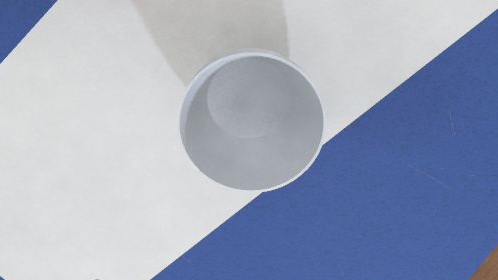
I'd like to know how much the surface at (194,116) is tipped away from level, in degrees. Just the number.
73
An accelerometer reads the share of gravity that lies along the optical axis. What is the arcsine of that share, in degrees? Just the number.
68
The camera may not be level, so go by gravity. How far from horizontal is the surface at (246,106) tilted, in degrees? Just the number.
0
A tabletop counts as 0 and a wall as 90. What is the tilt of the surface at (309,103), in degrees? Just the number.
77
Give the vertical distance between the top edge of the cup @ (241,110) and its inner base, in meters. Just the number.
0.062
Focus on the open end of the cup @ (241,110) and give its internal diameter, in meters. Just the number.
0.094
